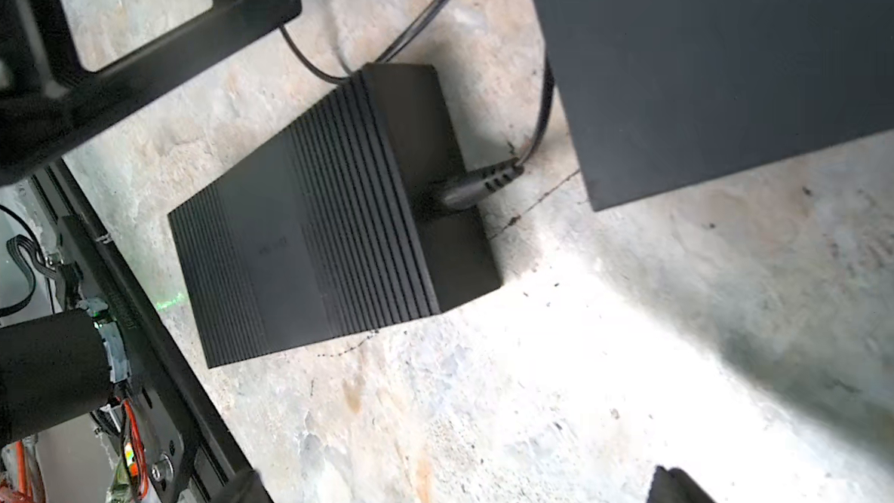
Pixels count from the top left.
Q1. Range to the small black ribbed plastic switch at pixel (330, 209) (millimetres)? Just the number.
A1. 154

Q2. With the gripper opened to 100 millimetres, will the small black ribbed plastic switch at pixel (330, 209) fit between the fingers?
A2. yes

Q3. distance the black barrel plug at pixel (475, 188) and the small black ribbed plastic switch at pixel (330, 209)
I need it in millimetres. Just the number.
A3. 47

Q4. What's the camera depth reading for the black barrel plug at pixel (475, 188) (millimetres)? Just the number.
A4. 136

